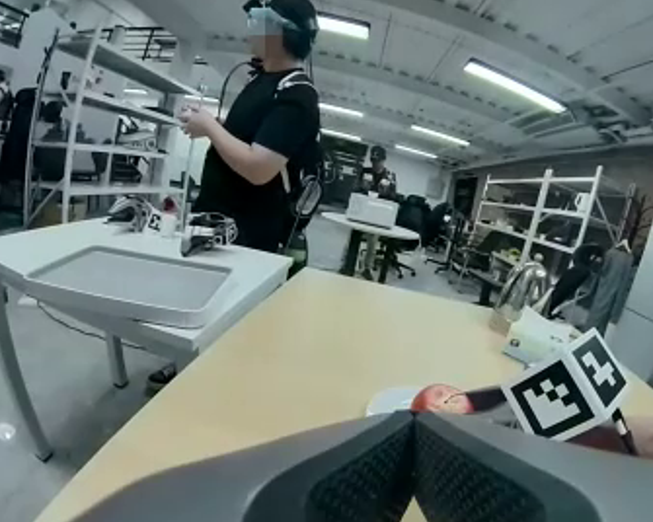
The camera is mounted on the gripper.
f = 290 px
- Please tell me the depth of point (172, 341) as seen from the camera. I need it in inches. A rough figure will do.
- Roughly 19 in
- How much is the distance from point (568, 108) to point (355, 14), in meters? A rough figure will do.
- Roughly 2.41 m
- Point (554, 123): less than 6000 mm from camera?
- Yes
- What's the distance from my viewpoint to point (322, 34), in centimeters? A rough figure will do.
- Roughly 320 cm
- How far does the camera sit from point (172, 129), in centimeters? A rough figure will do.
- Roughly 362 cm
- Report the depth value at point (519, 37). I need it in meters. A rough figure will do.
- Roughly 1.89 m
